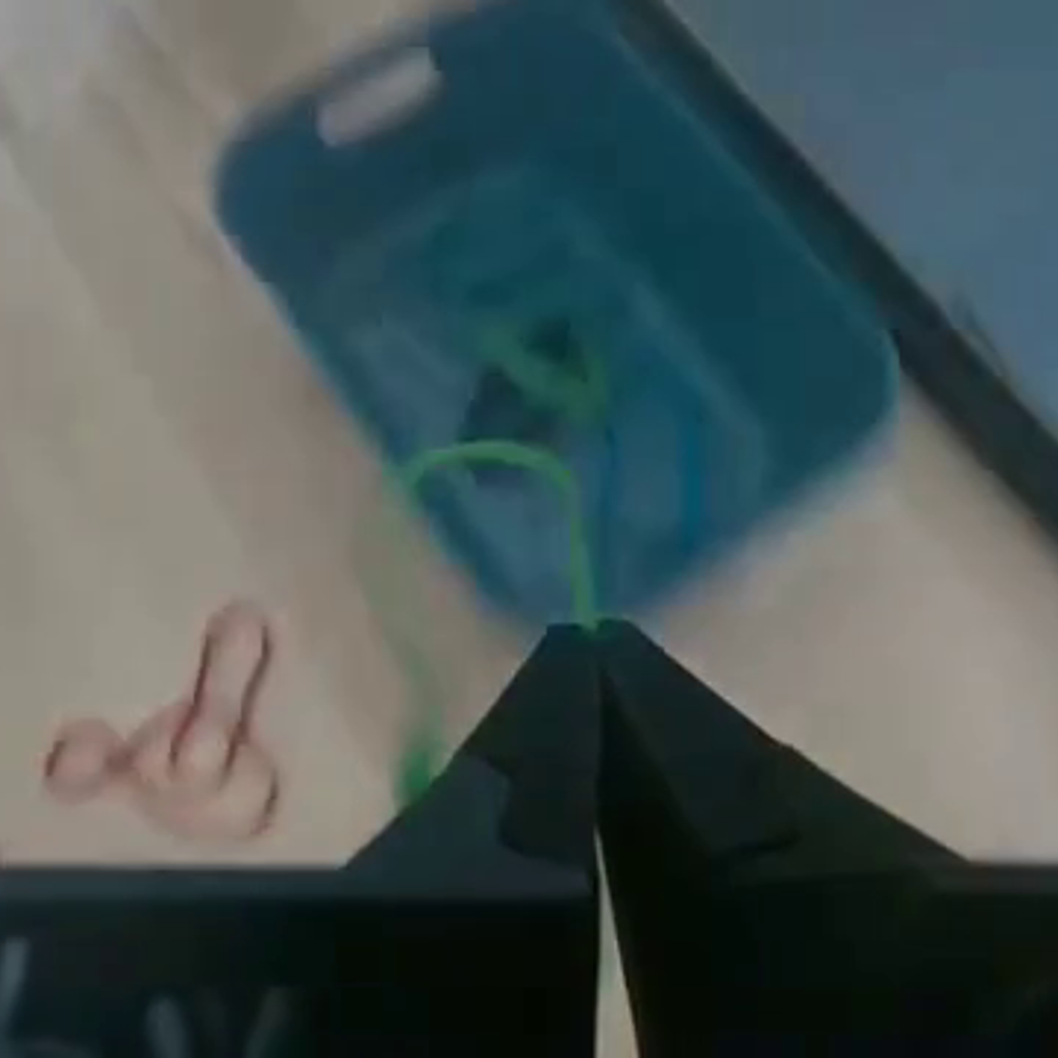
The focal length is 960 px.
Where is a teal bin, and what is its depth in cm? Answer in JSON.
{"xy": [551, 283], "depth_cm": 36.8}
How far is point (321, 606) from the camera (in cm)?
33.7
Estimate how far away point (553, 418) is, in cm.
35.2
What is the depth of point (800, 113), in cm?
39.3
